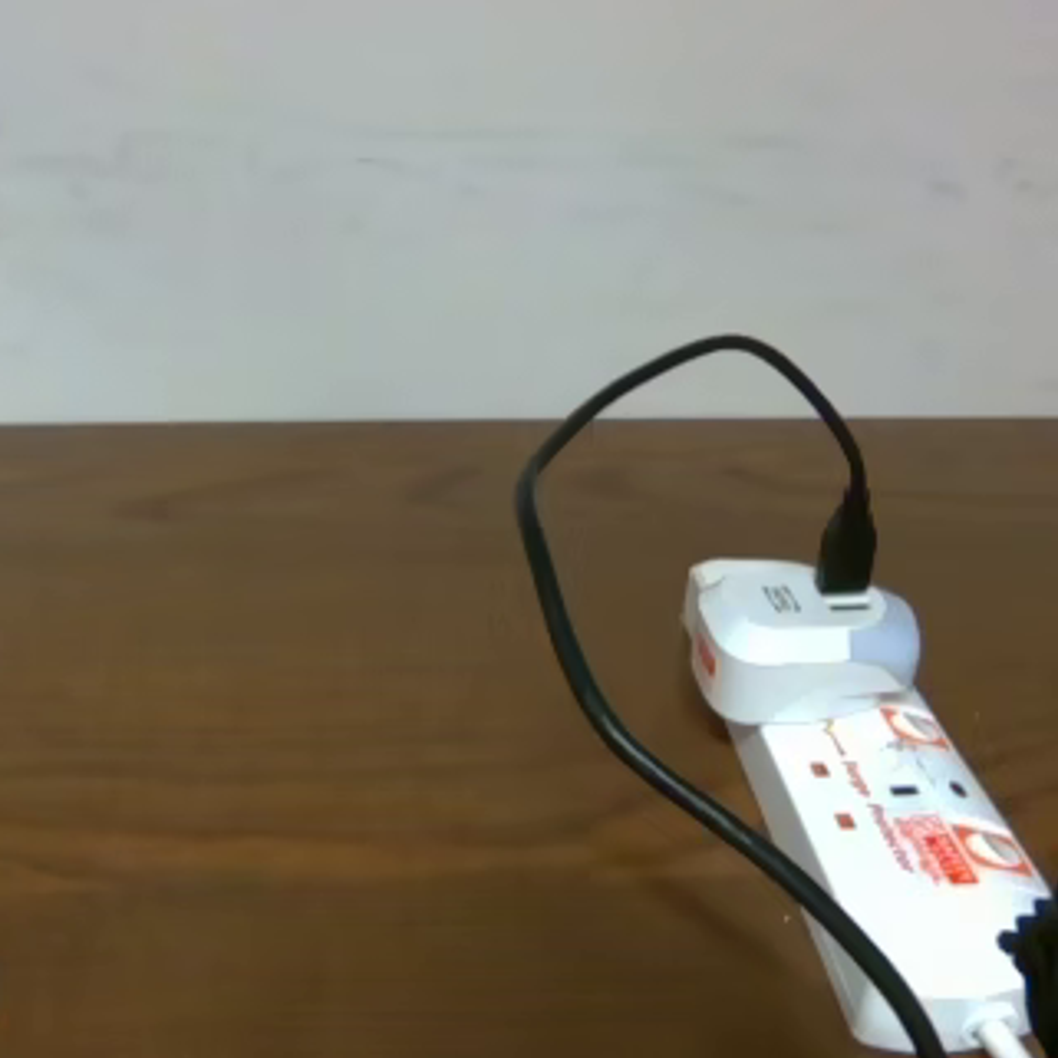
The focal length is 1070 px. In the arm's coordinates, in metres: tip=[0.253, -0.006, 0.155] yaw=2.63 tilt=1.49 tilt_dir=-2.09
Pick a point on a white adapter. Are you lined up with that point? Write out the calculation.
White adapter: at (799, 624)
Spot straight below the gripper: below the picture
Offset right in the picture: about 0.102 m
Offset up in the picture: about 0.226 m
Picture right, in the arm's axes = (cos(yaw), sin(yaw)) = (cos(2.63), sin(2.63)) = (-0.872, 0.490)
Picture up, in the arm's axes = (-sin(yaw), cos(yaw)) = (-0.490, -0.872)
Move = offset right * picture right + offset up * picture up = 0.102 * (-0.872, 0.490) + 0.226 * (-0.490, -0.872) = (-0.200, -0.147) m
New position = tip + move = (0.253, -0.006) + (-0.200, -0.147) = (0.053, -0.153) m
Distance to move = sqrt((-0.200)^2 + (-0.147)^2) = 0.248 m
Lined up (within 0.02 m)? 0.248 >= 0.02, so no
